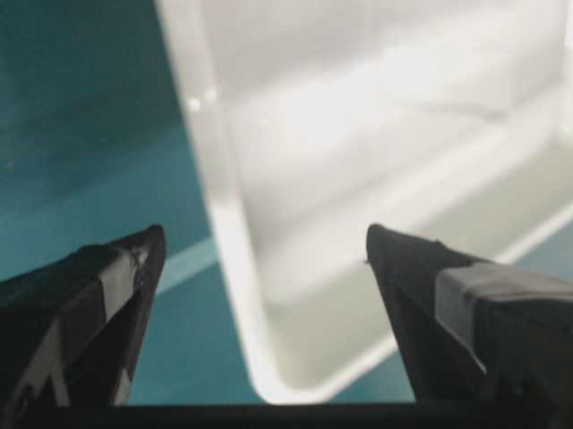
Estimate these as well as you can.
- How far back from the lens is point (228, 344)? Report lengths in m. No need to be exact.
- In camera coordinates, point (228, 344) has a depth of 0.25 meters.
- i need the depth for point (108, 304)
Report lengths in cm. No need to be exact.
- In this image, the depth of point (108, 304) is roughly 11 centimeters.
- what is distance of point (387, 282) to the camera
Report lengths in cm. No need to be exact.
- Point (387, 282) is at a depth of 15 centimeters.
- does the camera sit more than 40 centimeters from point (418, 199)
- No
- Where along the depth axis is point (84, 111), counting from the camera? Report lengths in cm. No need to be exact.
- Point (84, 111) is at a depth of 18 centimeters.
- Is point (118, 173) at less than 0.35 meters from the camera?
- Yes
